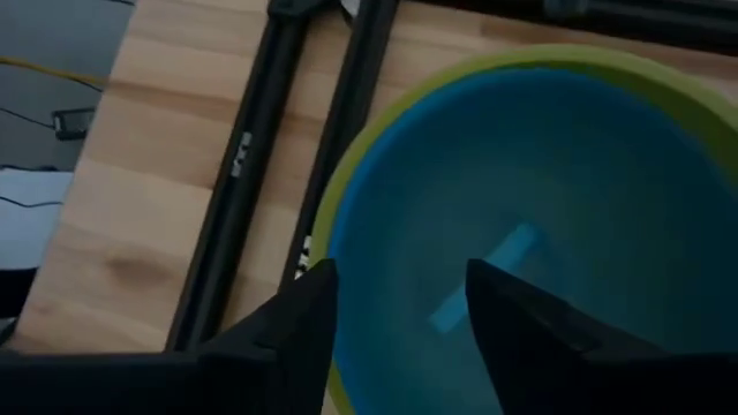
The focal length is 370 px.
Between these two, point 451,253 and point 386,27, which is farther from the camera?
point 386,27

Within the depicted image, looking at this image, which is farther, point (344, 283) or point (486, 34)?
point (486, 34)

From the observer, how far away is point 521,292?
0.266 feet

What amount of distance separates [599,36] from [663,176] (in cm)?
12.2

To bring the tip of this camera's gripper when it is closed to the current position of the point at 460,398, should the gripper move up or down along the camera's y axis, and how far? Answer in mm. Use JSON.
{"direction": "down", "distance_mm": 69}

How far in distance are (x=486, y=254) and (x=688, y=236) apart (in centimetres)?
8.7

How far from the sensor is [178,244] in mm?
237

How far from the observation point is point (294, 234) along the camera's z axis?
8.71 inches

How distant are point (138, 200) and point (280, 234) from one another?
0.100 metres

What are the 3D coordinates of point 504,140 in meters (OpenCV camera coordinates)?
(0.062, -0.033, 0.175)

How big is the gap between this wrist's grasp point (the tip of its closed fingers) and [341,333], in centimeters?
6.1

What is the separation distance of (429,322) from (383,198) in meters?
0.068

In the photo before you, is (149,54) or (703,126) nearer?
(703,126)

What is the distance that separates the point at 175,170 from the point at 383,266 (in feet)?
0.526

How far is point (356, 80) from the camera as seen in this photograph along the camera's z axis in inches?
9.22

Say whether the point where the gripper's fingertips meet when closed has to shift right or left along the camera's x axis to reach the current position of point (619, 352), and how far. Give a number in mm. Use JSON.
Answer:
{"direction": "right", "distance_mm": 28}

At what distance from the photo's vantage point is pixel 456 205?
0.615 feet

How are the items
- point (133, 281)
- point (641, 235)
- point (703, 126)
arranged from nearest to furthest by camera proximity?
point (703, 126), point (641, 235), point (133, 281)

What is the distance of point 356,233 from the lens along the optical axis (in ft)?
0.535

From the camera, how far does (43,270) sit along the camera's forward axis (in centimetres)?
24.3

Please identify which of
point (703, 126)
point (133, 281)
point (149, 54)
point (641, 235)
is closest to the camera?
point (703, 126)

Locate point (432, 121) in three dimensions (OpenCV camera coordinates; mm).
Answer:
(26, -39, 162)

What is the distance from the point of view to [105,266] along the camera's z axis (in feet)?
0.785

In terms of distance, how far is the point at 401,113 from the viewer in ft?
0.504

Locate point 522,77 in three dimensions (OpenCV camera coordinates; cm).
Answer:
(6.3, -5.6, 15.6)

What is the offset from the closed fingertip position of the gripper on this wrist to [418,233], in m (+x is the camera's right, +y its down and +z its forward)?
(0.013, -0.008, 0.076)

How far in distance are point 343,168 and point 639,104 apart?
0.126m
